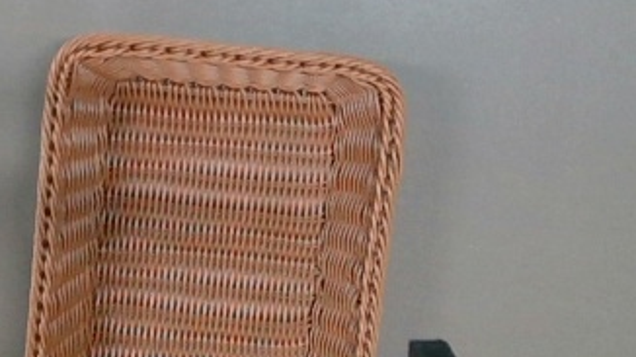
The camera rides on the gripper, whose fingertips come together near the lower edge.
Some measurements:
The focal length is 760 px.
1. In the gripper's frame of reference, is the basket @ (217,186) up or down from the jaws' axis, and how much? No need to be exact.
Down 7cm.
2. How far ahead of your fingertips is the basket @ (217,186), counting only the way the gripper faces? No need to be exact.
40cm.
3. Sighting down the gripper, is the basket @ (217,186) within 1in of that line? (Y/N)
N.
